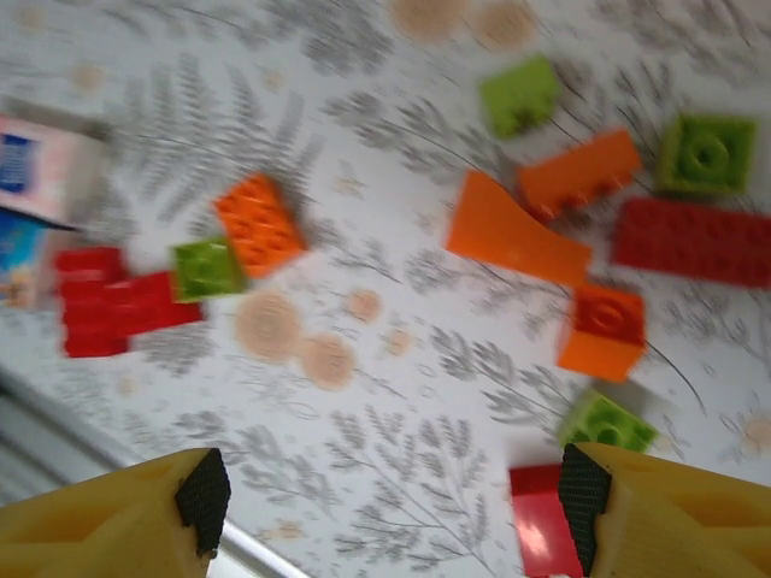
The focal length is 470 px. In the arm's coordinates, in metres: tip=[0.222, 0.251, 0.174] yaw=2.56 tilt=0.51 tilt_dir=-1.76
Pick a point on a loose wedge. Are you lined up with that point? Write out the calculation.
Loose wedge: pixel (516, 235)
Going straight down, the gripper lands at: (454, 363)
Gap right in the picture ≈ 0.031 m
Gap up in the picture ≈ 0.061 m
Picture right, in the arm's axes = (cos(yaw), sin(yaw)) = (cos(2.56), sin(2.56)) = (-0.836, 0.549)
Picture up, in the arm's axes = (-sin(yaw), cos(yaw)) = (-0.549, -0.836)
Move = gap right × picture right + gap up × picture up = 0.031 × (-0.836, 0.549) + 0.061 × (-0.549, -0.836) = (-0.059, -0.034) m
Target = tip + move = (0.222, 0.251) + (-0.059, -0.034) = (0.163, 0.217) m
Distance to move = √((-0.059)² + (-0.034)²) = 0.068 m
Lined up (within 0.02 m)? 0.068 ≥ 0.02, so no
